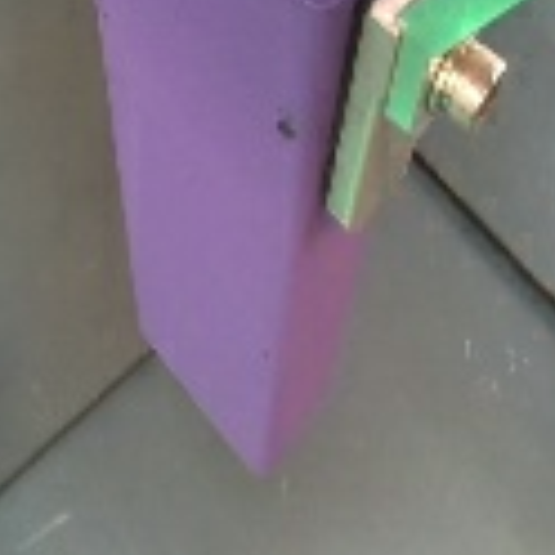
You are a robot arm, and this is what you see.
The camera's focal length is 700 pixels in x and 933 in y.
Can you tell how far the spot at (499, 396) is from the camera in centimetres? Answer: 40.5
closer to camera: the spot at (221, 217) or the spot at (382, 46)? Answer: spot at (382, 46)
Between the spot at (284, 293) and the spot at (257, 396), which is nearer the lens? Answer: spot at (284, 293)
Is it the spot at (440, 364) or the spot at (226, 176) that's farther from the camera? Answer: spot at (440, 364)
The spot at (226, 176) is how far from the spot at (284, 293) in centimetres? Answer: 2.7
